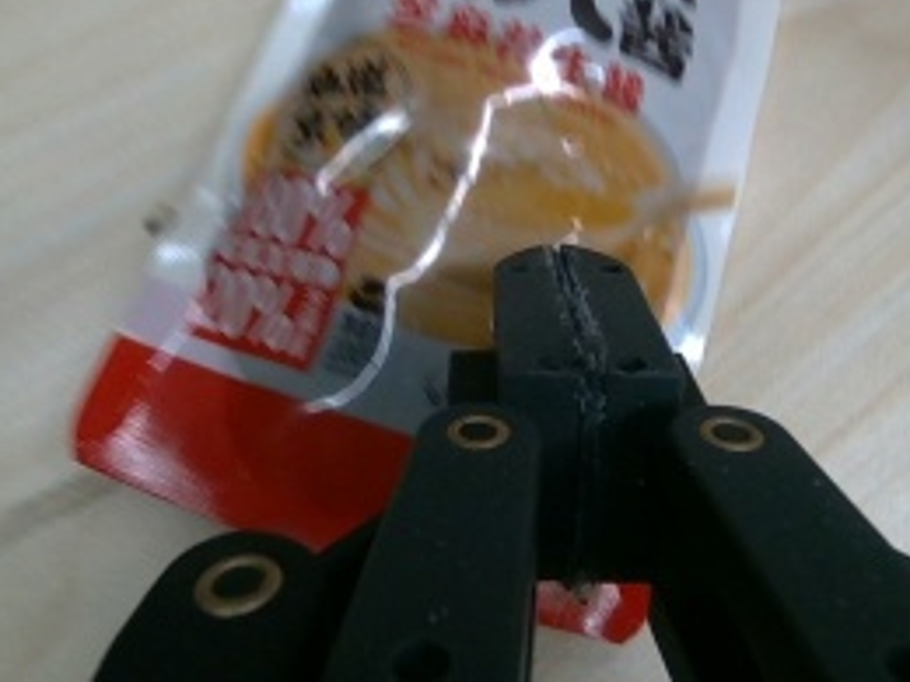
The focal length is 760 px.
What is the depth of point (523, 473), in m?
0.07
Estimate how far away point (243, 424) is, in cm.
12.3
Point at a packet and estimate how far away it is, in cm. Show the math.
Pixel: (498, 103)
Endpoints: (250, 82), (712, 300)
Apparent size = √((712 - 250)² + (300 - 82)²) = 511 px
Actual size ≈ 9.5 cm
Distance from the camera = focal length × actual size / apparent size = 760 × 9.5 / 511 = 14.1 cm
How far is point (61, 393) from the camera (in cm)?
13.0
